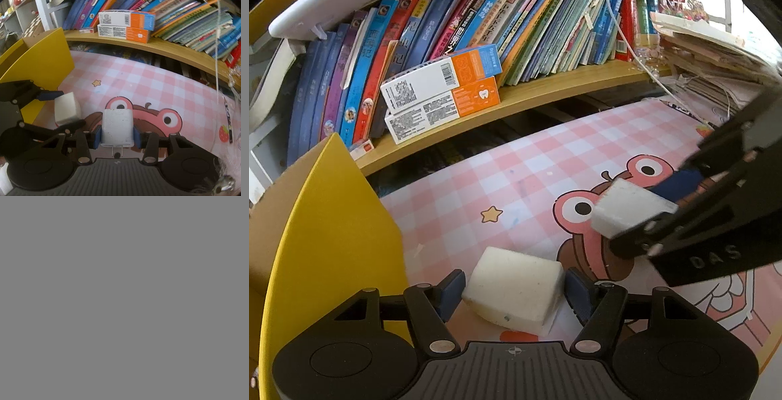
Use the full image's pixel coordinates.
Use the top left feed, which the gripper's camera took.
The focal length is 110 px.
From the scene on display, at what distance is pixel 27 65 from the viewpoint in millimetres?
144

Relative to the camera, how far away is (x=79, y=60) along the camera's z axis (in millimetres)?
295

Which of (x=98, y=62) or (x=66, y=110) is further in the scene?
(x=98, y=62)

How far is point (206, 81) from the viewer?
0.30 meters

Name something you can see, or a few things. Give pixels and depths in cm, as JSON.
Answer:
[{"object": "charger", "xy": [117, 126], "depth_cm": 13.1}, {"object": "bench", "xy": [150, 84], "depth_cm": 22.8}]

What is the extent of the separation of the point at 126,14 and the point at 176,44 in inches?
6.35

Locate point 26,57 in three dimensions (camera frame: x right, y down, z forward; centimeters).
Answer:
(-15.7, -7.5, 13.6)

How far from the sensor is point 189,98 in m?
0.20

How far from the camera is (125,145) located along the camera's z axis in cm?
12.0

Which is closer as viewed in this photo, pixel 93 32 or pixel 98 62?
pixel 98 62

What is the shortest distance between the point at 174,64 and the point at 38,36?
1.539ft

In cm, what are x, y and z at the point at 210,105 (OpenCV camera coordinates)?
(21.0, 1.2, 18.7)

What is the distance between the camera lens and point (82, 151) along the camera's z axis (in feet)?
0.21

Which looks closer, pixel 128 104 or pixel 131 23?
pixel 128 104

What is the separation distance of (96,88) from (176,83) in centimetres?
17.9

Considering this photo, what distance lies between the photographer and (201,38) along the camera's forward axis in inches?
8.16

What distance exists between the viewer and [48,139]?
0.237ft

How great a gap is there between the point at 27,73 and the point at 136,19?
260 mm
